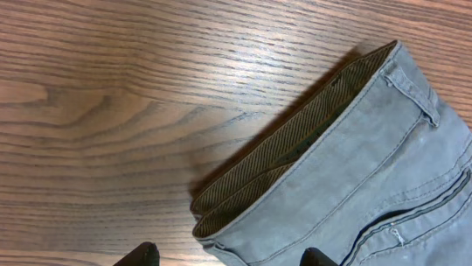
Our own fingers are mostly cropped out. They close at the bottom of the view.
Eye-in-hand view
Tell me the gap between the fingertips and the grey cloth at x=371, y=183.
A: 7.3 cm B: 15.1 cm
B
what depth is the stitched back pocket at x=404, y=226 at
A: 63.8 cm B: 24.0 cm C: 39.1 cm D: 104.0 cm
B
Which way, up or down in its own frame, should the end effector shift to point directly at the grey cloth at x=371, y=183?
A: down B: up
A
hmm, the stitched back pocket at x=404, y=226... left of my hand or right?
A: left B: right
B
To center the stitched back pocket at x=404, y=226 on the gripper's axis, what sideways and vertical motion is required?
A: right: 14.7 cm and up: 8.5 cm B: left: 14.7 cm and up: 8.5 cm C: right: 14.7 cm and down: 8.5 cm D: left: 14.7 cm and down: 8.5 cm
C
